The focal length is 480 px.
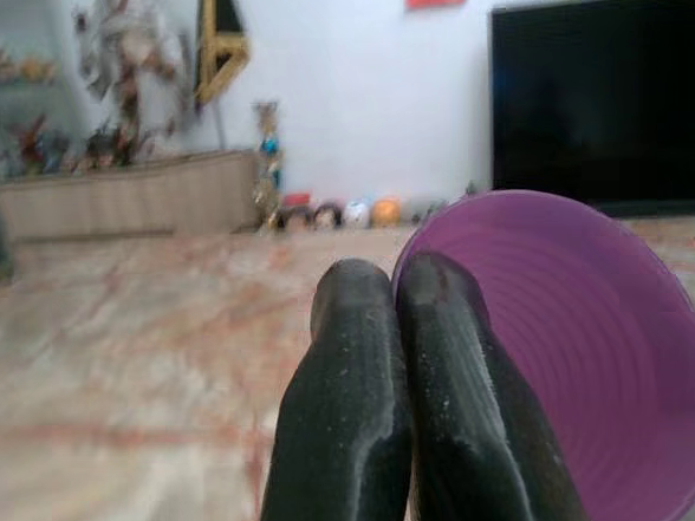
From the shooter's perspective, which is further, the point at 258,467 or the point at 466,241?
the point at 258,467

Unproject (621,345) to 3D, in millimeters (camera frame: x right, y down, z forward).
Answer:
(68, 21, 118)

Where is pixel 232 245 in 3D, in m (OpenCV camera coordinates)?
(-0.250, -0.033, 1.048)

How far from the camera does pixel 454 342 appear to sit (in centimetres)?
6.7

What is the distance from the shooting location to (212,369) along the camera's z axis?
490 mm

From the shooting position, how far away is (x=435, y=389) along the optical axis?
0.207ft

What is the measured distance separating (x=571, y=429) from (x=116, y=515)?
0.305 m

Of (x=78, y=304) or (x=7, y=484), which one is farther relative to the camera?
(x=78, y=304)

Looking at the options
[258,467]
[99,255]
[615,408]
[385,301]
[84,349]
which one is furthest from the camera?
[99,255]

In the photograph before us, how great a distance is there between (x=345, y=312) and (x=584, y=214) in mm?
70

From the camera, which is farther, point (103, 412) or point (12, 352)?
point (12, 352)

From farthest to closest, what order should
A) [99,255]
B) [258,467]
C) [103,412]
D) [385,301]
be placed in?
1. [99,255]
2. [103,412]
3. [258,467]
4. [385,301]

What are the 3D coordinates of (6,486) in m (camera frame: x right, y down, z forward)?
(-0.245, 0.162, 0.351)

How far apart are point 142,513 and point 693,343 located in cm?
32.8

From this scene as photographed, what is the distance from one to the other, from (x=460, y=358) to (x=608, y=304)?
75 mm

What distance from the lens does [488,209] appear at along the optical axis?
0.386 ft

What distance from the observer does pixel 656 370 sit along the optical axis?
10.8 centimetres

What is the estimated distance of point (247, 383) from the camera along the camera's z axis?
1.494ft

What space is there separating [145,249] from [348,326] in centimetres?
112.6

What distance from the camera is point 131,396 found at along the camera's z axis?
0.454 m

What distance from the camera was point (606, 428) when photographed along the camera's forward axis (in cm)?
11.3

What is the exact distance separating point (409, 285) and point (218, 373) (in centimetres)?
43.0

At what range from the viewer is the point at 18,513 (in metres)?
0.322
